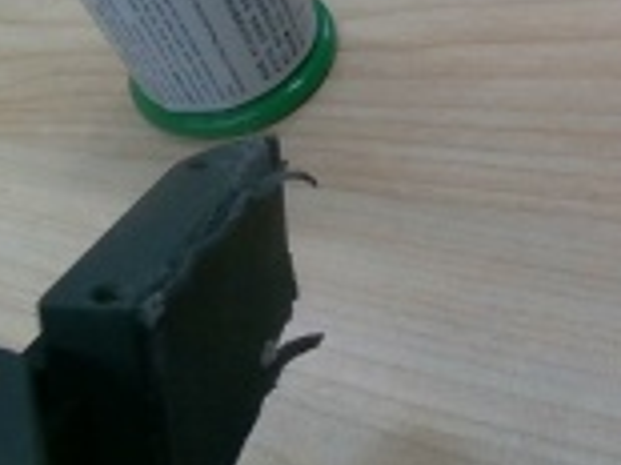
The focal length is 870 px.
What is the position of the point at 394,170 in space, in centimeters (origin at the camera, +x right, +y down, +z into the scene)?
(1.4, -1.0, 14.5)

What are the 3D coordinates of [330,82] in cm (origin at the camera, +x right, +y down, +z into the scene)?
(0.4, -2.7, 16.0)

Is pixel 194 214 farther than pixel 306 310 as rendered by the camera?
No

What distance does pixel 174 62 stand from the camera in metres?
0.147

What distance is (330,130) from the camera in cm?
15.4

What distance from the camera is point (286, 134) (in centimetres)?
15.6

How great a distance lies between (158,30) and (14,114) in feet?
0.169

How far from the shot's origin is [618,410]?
11.1 cm

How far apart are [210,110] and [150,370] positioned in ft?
0.303

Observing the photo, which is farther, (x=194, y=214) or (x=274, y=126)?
(x=274, y=126)

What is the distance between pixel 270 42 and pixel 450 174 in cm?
3.8

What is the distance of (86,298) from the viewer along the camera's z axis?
0.234 ft

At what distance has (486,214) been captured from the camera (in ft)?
0.439

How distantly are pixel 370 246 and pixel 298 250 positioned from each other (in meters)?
0.012

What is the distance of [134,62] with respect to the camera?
0.151m

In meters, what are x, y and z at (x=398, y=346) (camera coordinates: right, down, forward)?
(0.013, 0.016, 0.127)

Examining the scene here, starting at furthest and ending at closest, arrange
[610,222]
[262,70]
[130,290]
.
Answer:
[262,70] > [610,222] > [130,290]

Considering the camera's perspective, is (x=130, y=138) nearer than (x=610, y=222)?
No

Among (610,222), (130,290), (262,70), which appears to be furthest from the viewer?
(262,70)

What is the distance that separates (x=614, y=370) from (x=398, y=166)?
5.0cm

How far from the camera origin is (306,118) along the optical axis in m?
0.157

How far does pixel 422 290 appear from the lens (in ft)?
0.427

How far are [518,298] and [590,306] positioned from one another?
1.1cm
